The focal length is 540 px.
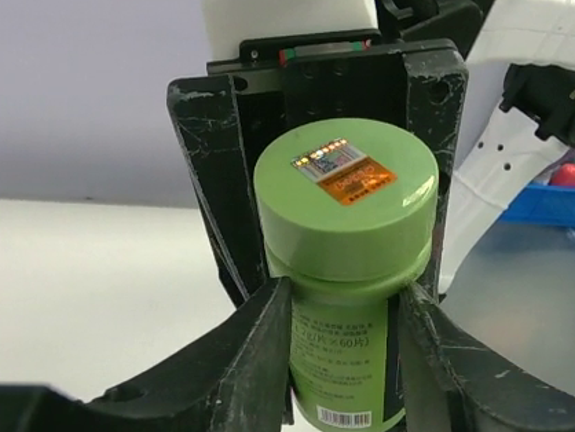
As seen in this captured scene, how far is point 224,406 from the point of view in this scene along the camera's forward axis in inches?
2.86

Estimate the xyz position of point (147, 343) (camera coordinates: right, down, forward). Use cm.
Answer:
(-15.2, 14.0, 60.3)

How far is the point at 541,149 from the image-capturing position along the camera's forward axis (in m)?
0.46

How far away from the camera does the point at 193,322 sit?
0.64 metres

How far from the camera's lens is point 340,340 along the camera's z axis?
0.15 meters

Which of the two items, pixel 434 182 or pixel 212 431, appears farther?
pixel 434 182

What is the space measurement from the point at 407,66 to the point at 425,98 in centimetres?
1.2

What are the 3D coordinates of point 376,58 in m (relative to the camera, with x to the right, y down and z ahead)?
(0.030, -0.052, 0.178)

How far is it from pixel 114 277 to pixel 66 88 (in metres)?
0.25

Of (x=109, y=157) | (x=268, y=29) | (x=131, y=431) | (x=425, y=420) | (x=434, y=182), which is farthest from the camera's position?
(x=109, y=157)

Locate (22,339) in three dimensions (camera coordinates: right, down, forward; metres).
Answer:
(-0.272, 0.128, 0.577)

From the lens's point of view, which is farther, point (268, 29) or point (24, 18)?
point (24, 18)

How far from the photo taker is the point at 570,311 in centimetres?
77.6

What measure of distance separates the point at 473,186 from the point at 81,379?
43.2 centimetres

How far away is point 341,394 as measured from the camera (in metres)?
0.17

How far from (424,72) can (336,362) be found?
9.6cm

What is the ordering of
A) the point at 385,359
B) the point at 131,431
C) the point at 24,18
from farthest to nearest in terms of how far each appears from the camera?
the point at 24,18, the point at 385,359, the point at 131,431

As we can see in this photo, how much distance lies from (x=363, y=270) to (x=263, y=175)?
0.04m

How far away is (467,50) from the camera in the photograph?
282 mm

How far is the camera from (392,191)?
0.431ft

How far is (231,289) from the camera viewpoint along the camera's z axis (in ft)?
0.77

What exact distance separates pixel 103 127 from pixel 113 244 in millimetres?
166

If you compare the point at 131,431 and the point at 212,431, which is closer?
the point at 131,431
